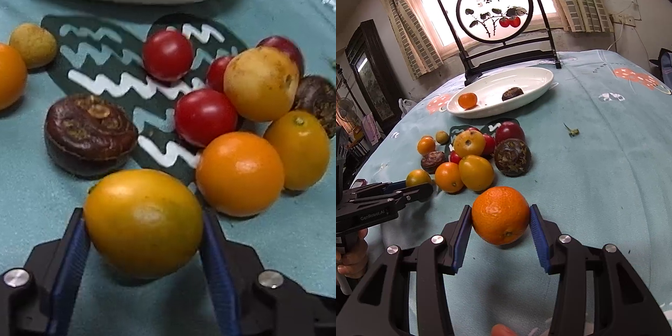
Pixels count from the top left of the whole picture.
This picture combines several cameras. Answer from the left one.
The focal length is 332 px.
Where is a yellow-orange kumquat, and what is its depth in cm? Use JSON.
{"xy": [142, 220], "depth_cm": 10.1}
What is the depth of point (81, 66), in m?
0.188
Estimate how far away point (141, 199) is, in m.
0.104
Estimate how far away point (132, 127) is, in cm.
14.8
